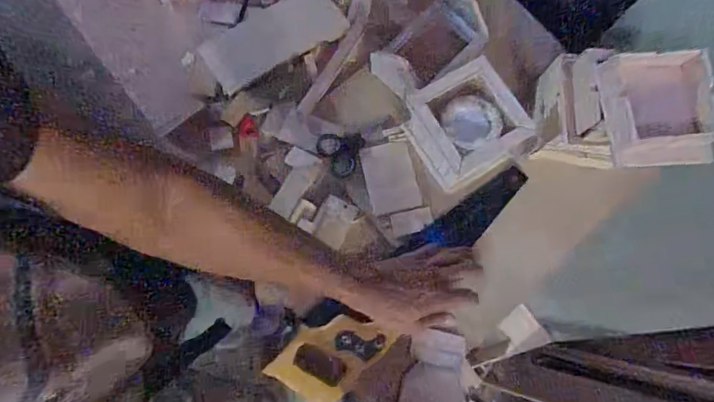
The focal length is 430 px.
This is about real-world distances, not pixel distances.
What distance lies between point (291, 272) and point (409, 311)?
0.154 metres

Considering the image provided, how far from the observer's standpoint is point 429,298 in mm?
540

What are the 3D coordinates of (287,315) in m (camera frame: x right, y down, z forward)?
(-0.084, 0.141, 0.539)

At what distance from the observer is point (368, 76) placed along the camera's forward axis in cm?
60.6

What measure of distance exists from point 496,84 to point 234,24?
386mm

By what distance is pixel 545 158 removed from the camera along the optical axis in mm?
578

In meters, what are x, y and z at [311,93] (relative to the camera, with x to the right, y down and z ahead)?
(-0.063, -0.149, 0.608)

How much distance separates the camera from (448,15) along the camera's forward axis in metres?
0.591

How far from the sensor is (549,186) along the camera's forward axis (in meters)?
0.601

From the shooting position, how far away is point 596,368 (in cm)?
100.3

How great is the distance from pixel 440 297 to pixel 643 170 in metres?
0.307

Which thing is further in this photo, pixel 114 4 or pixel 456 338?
pixel 114 4

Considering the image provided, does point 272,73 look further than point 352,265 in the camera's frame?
Yes

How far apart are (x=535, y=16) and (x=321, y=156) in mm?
384

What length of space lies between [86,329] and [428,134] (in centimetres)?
38.6

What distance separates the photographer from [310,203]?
0.574 m

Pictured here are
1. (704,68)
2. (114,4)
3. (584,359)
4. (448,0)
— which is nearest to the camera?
(704,68)

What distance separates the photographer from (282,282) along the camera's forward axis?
0.541 m

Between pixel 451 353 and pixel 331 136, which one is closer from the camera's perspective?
pixel 451 353

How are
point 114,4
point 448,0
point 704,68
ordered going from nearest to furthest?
point 704,68 < point 448,0 < point 114,4

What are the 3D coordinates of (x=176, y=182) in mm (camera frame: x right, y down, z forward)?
(-203, -21, 505)

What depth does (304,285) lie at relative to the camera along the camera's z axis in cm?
54.5

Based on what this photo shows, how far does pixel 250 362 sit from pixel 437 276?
0.821 ft
